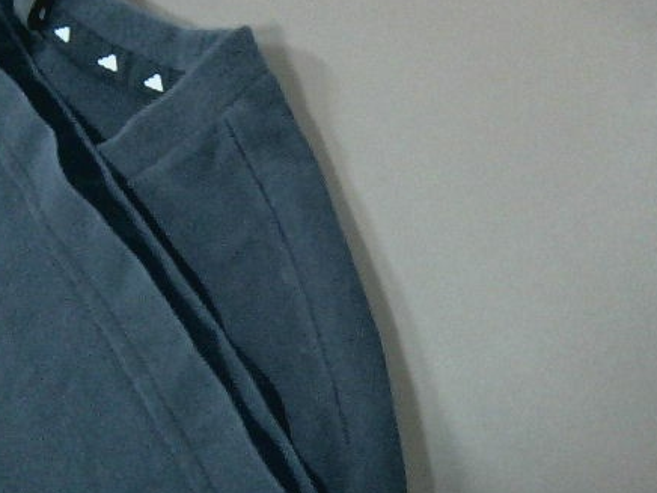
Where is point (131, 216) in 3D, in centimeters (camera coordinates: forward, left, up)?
(19.2, 5.5, 0.8)

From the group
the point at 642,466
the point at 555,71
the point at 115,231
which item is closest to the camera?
the point at 642,466

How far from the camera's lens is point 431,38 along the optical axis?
0.608 ft

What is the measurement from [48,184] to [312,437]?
10.7 centimetres

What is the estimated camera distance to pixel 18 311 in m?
0.202

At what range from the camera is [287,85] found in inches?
7.85

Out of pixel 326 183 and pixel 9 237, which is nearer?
pixel 326 183

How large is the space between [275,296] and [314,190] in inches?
1.14

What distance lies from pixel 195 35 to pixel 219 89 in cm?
2.7

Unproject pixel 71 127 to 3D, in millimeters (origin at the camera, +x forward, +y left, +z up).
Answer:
(213, 79, 37)

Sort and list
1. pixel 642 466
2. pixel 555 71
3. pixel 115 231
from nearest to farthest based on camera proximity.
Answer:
pixel 642 466 < pixel 555 71 < pixel 115 231

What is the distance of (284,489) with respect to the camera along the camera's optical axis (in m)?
0.157

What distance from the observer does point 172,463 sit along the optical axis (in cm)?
17.0

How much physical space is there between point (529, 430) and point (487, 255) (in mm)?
41

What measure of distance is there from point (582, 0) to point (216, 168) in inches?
3.95

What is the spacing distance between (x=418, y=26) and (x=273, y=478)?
0.397 feet

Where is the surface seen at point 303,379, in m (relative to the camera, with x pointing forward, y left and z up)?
(0.169, 0.006, -0.032)

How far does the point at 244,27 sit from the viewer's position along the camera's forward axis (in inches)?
7.51

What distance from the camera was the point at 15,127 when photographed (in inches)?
8.39

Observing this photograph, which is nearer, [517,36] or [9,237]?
[517,36]

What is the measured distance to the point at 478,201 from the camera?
17.1 centimetres

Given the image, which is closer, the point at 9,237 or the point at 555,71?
the point at 555,71

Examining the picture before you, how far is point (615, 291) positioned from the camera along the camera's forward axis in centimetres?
15.5
